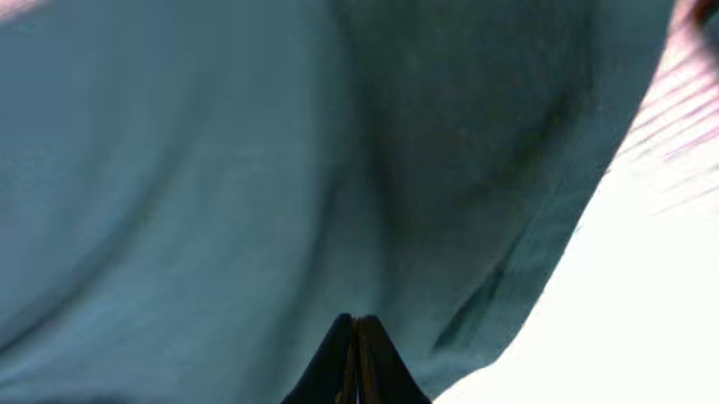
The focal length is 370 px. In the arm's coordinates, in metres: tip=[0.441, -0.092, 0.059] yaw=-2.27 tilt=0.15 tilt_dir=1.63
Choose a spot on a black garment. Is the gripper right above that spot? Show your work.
Black garment: at (290, 162)
Spot straight below the gripper: (373, 207)
Error right in the image ≈ -0.033 m
Error up in the image ≈ 0.018 m
Image right, in the arm's axes = (cos(yaw), sin(yaw)) = (cos(-2.27), sin(-2.27)) = (-0.644, -0.765)
Image up, in the arm's axes = (-sin(yaw), cos(yaw)) = (0.765, -0.644)
Move = error right * image right + error up * image up = -0.033 * (-0.644, -0.765) + 0.018 * (0.765, -0.644) = (0.035, 0.014) m
New position = tip + move = (0.441, -0.092) + (0.035, 0.014) = (0.476, -0.078) m
Distance to move = sqrt(0.035^2 + 0.014^2) = 0.038 m
Lined up (within 0.02 m)? 0.038 >= 0.02, so no
